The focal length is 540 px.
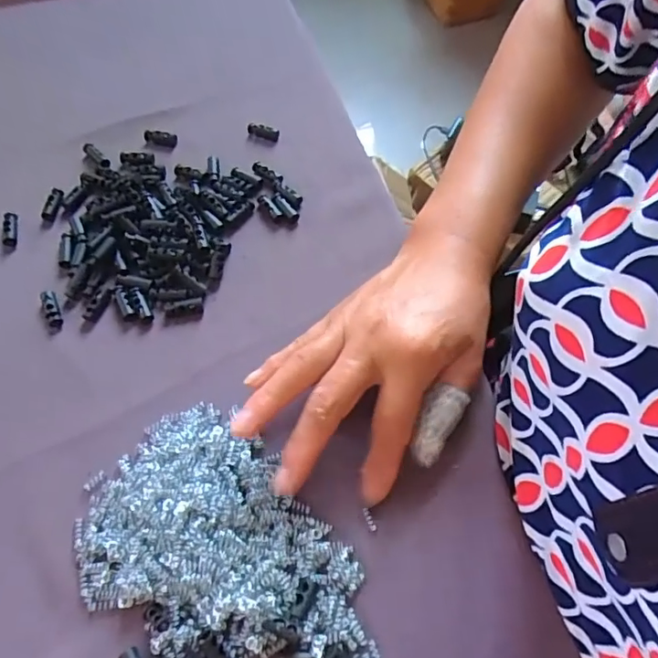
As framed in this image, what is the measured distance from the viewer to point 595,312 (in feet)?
0.694

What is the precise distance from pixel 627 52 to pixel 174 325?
11.93 inches

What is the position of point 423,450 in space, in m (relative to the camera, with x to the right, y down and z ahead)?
(0.050, 0.065, 0.288)

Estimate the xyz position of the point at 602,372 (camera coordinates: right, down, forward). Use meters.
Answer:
(0.105, 0.017, 0.208)

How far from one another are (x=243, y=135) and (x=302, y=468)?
0.910 feet

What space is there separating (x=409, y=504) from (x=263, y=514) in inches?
3.15

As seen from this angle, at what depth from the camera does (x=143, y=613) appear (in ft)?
0.892

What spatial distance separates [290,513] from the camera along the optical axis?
292 millimetres

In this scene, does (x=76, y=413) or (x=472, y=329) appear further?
(x=76, y=413)

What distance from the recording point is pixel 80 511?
0.973 feet

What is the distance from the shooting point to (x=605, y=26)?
0.296 meters

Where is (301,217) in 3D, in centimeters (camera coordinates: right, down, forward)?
(-2.0, -8.1, 39.3)

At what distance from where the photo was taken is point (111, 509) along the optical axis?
287 millimetres

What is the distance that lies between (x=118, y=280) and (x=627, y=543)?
31.7 cm

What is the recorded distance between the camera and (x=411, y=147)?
1626 mm

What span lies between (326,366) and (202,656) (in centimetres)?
14.9

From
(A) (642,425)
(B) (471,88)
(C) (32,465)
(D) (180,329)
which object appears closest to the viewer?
(A) (642,425)

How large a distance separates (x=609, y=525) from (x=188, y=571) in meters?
0.192

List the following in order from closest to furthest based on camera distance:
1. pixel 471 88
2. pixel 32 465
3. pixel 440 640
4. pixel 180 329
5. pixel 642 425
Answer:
1. pixel 642 425
2. pixel 440 640
3. pixel 32 465
4. pixel 180 329
5. pixel 471 88

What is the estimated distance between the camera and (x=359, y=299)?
0.310 meters

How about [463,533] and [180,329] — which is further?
[180,329]

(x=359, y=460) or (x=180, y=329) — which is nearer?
(x=359, y=460)

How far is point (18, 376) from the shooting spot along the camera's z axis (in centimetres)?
33.1
